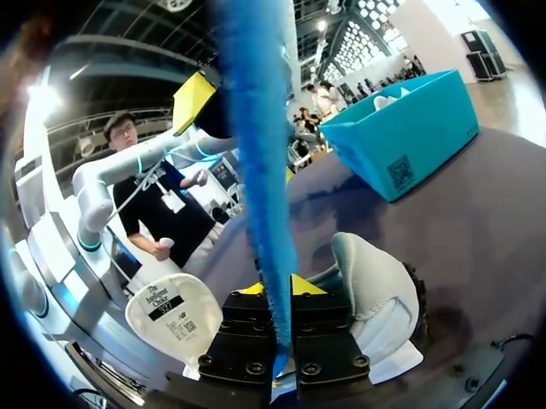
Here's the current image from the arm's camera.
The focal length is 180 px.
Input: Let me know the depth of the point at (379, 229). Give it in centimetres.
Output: 23.7 centimetres
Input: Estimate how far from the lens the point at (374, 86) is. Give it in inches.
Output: 196.4 inches
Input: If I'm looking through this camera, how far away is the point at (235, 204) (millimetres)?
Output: 3667 millimetres
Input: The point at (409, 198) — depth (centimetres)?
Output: 23.5 centimetres
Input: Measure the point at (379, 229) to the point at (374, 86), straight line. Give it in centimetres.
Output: 740.8 centimetres
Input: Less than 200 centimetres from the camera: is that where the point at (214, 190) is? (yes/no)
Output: no
